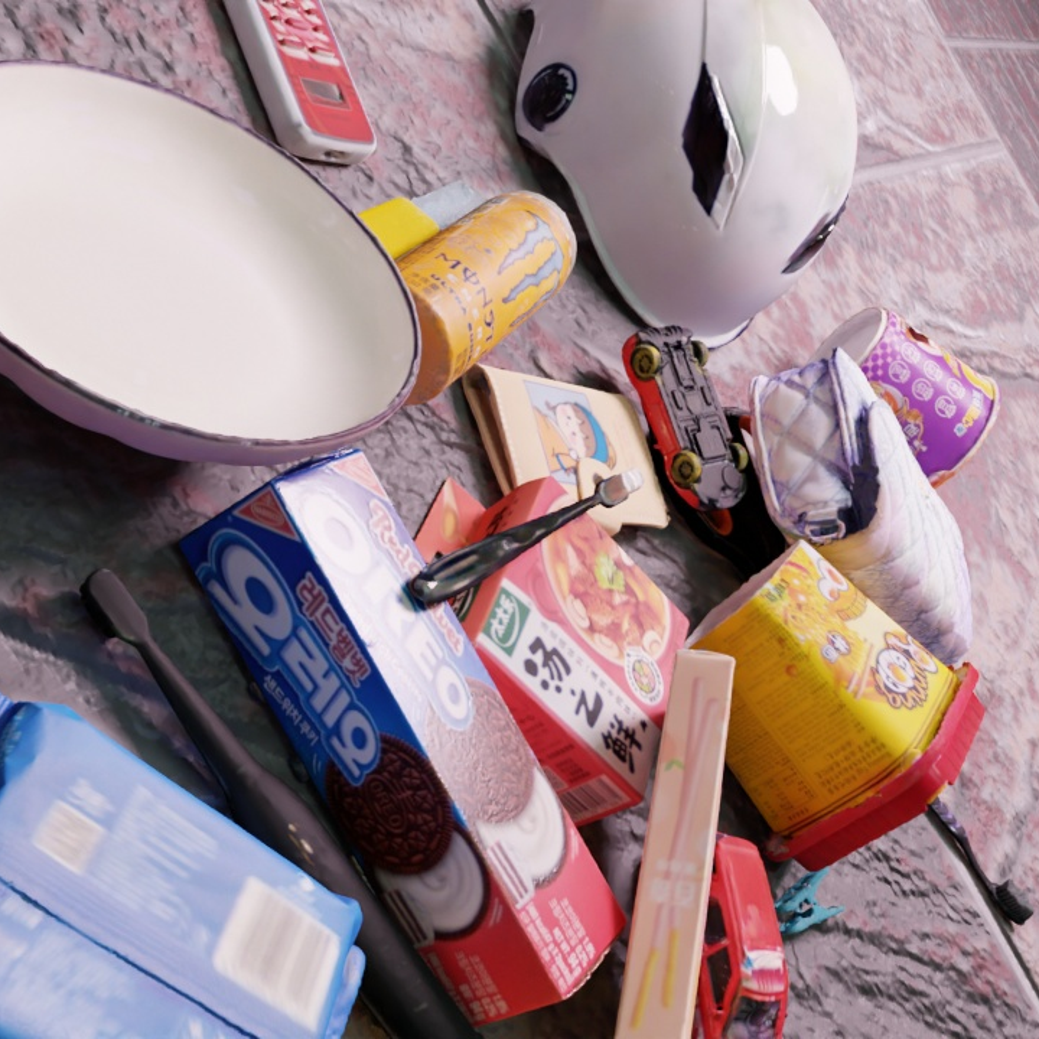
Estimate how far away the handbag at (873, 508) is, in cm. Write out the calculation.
Endpoints: (781, 372), (951, 666)
Physical span ≈ 19.8 cm
Span in the image = √((951 - 781)² + (666 - 372)²) = 340 px
Focal length ≈ 1320 px
Distance = focal length · physical span / span in the image = 1320 · 19.8 / 340 = 76.9 cm
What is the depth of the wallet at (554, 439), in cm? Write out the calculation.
Endpoints: (464, 376), (667, 526)
Physical span ≈ 12.5 cm
Span in the image = √((667 - 464)² + (526 - 376)²) = 252 px
Distance = focal length · physical span / span in the image = 1320 · 12.5 / 252 = 65.5 cm
